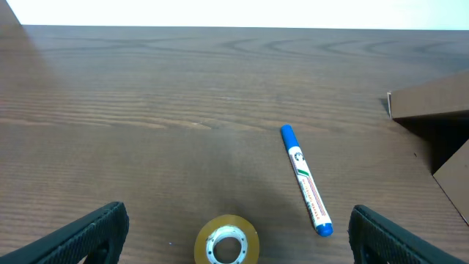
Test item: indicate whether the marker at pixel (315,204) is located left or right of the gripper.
right
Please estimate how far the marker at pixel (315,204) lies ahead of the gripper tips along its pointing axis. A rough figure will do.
11 centimeters
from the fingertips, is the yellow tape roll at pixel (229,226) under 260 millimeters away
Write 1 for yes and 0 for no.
1
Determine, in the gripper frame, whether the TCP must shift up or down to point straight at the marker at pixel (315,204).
down
